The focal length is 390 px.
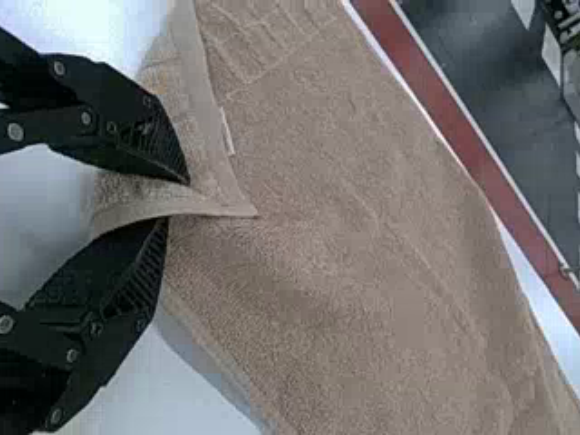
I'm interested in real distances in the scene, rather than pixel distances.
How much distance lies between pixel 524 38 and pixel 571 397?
6.00 metres

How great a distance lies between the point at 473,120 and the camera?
277.9cm

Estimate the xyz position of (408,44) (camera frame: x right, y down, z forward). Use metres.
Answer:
(0.771, -1.125, 2.489)

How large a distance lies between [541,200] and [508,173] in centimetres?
57.1

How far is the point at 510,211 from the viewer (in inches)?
104.27

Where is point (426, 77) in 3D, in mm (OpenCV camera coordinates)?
(893, -917, 2495)

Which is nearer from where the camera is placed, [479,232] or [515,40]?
[479,232]

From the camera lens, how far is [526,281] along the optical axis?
441 millimetres

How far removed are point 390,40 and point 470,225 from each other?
2.27 m

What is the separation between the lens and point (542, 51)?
553.1cm

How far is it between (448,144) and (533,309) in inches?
83.97

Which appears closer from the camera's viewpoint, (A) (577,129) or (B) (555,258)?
(B) (555,258)

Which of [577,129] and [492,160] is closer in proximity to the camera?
[492,160]

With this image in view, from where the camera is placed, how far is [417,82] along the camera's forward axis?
238.5 centimetres

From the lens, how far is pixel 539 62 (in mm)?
5137

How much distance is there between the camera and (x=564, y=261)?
3.03 metres

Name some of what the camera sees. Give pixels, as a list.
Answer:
- small pale tag (227, 131)

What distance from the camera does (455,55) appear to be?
9.878 feet
